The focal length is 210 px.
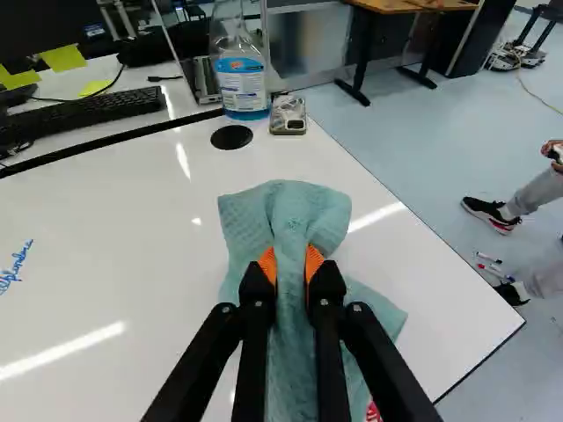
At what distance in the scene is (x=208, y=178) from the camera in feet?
1.234

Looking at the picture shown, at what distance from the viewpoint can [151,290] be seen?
257mm

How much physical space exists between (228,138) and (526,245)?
1.716 m

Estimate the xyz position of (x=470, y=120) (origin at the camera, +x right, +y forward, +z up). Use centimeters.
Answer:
(171.2, 196.0, 93.7)

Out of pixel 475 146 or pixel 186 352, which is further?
pixel 475 146

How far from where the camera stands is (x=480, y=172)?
154.6 centimetres

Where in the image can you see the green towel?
(300, 216)

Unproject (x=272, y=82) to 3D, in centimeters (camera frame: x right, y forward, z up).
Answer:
(-4.6, 55.5, 36.2)

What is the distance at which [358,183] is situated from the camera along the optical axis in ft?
1.200

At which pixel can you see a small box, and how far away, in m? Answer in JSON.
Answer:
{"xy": [289, 114], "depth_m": 0.480}

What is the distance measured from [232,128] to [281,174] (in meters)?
0.184

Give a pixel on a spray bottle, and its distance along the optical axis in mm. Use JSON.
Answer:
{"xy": [243, 79], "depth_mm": 416}

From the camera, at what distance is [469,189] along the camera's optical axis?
1.450 meters

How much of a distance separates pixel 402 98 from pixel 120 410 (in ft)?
9.185

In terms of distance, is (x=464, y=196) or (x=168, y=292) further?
(x=464, y=196)

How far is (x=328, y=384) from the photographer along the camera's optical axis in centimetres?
8.6

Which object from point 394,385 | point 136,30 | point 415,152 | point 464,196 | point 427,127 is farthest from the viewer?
point 136,30

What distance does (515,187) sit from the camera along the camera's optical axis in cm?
145.5

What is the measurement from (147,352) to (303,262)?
20.3cm

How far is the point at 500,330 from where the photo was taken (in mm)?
228
